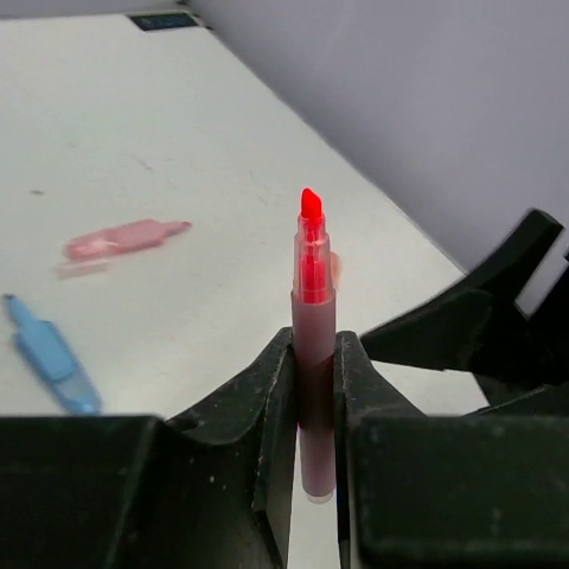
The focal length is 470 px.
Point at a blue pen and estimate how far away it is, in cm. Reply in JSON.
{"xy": [38, 338], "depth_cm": 33.7}
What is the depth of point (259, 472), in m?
0.072
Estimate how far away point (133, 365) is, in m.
0.373
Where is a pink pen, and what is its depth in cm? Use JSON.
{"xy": [312, 283], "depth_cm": 11.4}
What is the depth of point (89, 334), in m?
0.368
